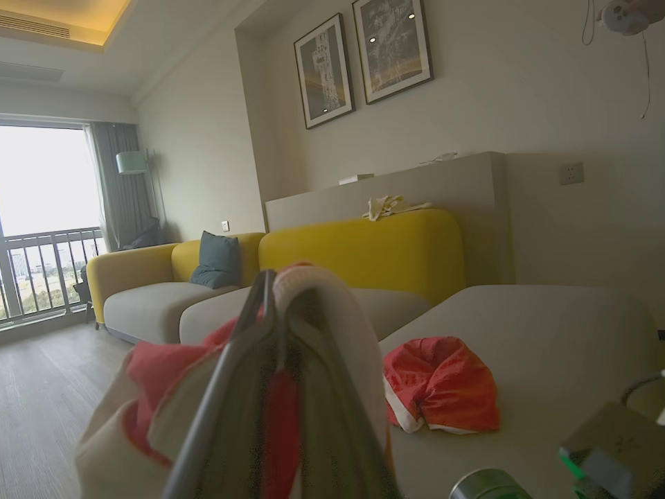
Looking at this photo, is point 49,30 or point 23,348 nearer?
point 49,30

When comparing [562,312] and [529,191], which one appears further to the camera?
[529,191]

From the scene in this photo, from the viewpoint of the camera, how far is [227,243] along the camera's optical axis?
2026 mm

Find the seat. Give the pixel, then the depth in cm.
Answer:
[542, 326], 86.2 cm

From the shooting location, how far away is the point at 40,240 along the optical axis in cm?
273.5

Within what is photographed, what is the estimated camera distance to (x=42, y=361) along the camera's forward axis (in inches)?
79.34

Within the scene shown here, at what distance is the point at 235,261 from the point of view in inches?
79.53

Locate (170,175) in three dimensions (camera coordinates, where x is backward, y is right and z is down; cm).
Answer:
(-311.7, -156.9, -71.6)

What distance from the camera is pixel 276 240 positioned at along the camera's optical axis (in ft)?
6.392

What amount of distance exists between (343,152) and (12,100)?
9.316ft

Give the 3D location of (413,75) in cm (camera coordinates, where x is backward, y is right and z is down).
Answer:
(-187.4, 43.7, -94.8)

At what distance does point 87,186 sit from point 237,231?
5.882 ft

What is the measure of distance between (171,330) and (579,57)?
2.250 meters

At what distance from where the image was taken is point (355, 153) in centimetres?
219.9

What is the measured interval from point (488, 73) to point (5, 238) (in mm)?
3701

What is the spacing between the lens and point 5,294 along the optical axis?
8.284ft

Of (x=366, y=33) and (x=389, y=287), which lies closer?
(x=389, y=287)

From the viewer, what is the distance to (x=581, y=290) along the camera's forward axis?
1125mm
